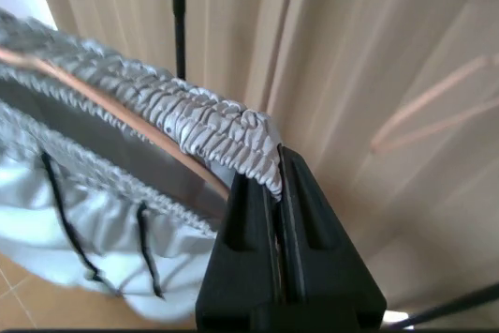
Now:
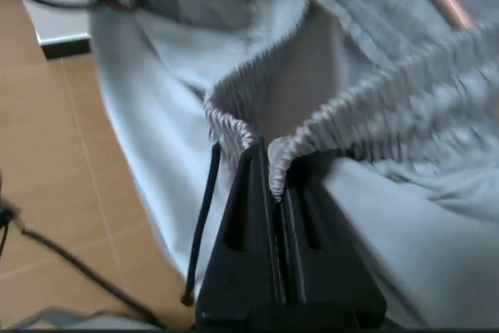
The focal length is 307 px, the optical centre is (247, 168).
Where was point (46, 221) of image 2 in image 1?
out of view
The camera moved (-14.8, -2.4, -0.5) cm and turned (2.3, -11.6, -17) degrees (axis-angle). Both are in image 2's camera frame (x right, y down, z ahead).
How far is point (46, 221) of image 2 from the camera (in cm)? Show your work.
In image 1: out of view, so can't triangulate
Depth ~ 108.3 cm
